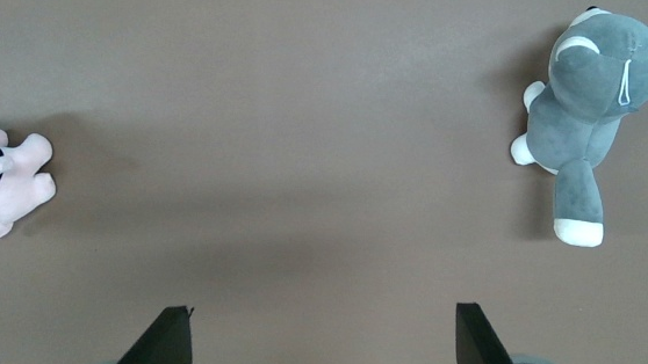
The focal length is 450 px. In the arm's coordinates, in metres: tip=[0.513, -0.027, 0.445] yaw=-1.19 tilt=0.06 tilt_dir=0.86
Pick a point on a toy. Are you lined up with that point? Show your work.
Toy: at (610, 63)
Spot straight below the gripper: (352, 172)
Error right in the picture ~ 0.267 m
Error up in the picture ~ 0.125 m
Picture right, in the arm's axes = (cos(yaw), sin(yaw)) = (cos(-1.19), sin(-1.19)) = (0.372, -0.928)
Picture up, in the arm's axes = (-sin(yaw), cos(yaw)) = (0.928, 0.372)
Move = error right * picture right + error up * picture up = 0.267 * (0.372, -0.928) + 0.125 * (0.928, 0.372) = (0.215, -0.201) m
Goal = tip + move = (0.513, -0.027) + (0.215, -0.201) = (0.728, -0.228) m
Length of the move = sqrt(0.215**2 + (-0.201)**2) = 0.294 m
Lined up (within 0.02 m)? 0.294 >= 0.02, so no
